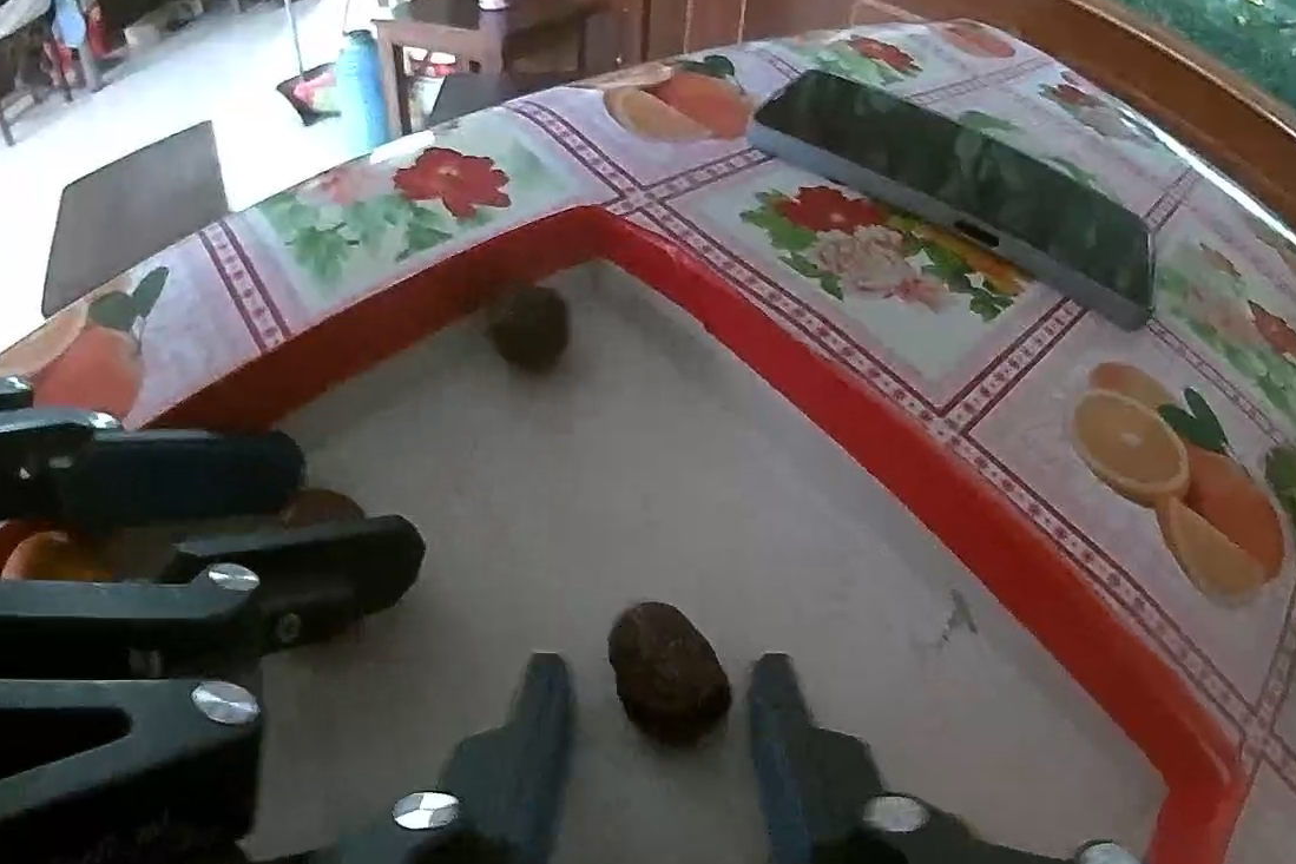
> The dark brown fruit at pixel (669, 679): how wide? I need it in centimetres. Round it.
2 cm
